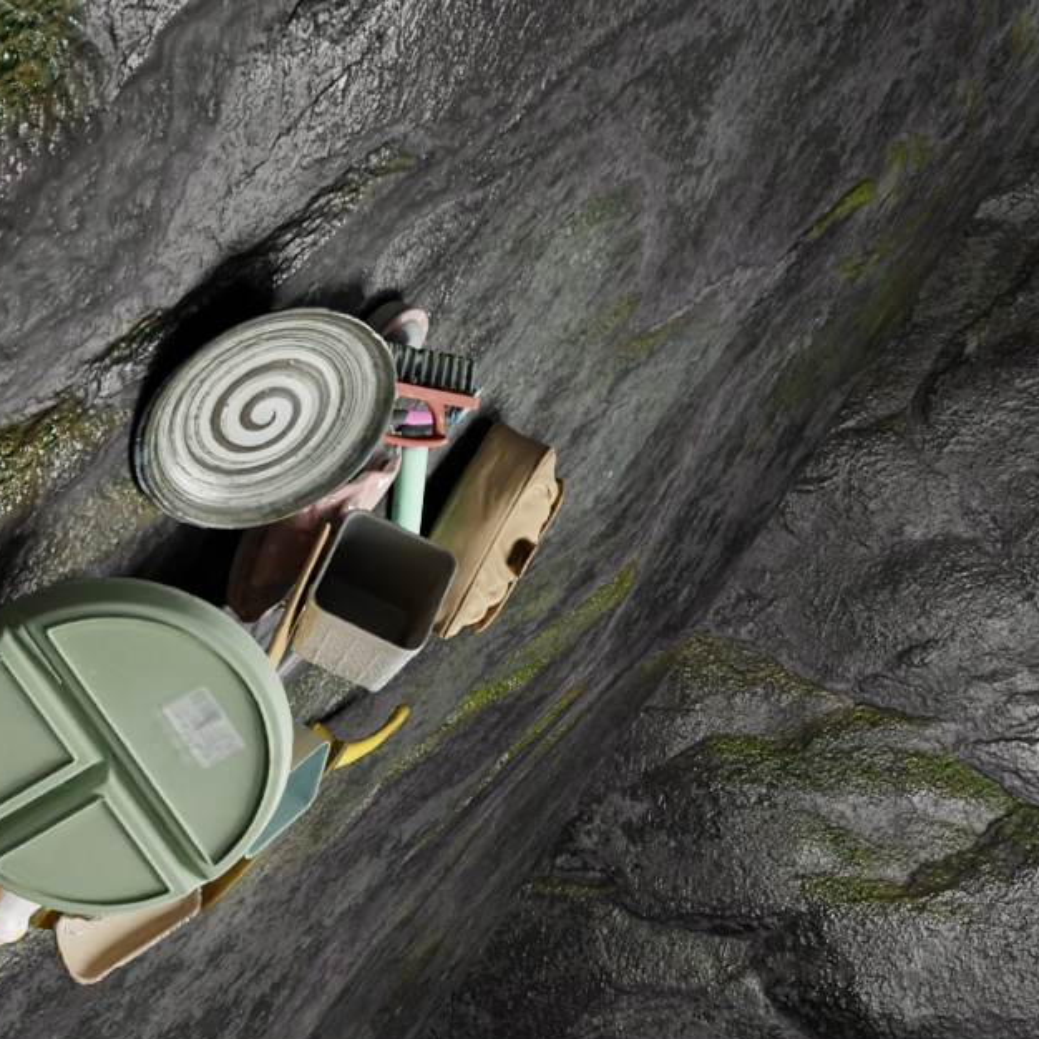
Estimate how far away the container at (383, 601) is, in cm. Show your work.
Opposite edges: (405, 529), (335, 676)
True span ≈ 12.2 cm
Span in the image = √((405 - 335)² + (676 - 529)²) = 163 px
Focal length ≈ 1520 px
Distance from the camera = focal length · true span / span in the image = 1520 · 12.2 / 163 = 113.8 cm
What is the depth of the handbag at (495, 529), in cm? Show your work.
Opposite edges: (541, 442), (437, 638)
True span ≈ 20.8 cm
Span in the image = √((541 - 437)² + (638 - 442)²) = 222 px
Distance from the camera = focal length · true span / span in the image = 1520 · 20.8 / 222 = 142.4 cm
